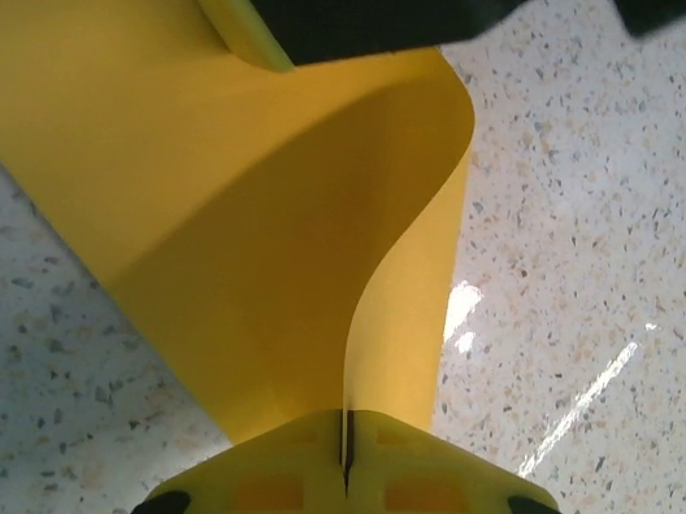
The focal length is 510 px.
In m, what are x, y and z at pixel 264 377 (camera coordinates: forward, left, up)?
(0.125, 0.019, -0.030)

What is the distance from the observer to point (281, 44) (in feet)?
0.270

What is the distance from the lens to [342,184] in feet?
0.430

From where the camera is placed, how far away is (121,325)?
0.111m

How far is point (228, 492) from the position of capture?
65 mm

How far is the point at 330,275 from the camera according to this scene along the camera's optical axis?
0.131m

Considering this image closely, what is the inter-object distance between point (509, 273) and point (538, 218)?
19 mm

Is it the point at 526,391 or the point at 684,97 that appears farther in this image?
the point at 684,97

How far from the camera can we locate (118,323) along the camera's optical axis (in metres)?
0.111

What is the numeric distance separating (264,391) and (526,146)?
4.05 inches

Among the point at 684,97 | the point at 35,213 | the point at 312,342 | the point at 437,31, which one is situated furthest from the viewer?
the point at 684,97

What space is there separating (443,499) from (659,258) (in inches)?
5.74

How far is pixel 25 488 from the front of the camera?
10.5 cm

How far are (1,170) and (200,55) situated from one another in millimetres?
48

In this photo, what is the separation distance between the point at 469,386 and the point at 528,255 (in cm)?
4.3

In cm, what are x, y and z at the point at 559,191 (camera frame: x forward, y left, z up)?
(15.6, -6.7, 2.0)

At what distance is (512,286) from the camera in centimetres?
15.1

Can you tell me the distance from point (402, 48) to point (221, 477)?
0.065 metres

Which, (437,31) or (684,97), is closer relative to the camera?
(437,31)

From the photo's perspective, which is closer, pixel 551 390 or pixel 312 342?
pixel 312 342

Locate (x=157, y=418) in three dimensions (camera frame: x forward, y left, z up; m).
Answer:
(0.115, 0.042, -0.037)

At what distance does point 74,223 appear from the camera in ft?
0.348

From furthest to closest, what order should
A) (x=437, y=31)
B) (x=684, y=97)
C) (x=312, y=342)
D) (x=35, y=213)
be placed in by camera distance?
(x=684, y=97), (x=312, y=342), (x=35, y=213), (x=437, y=31)
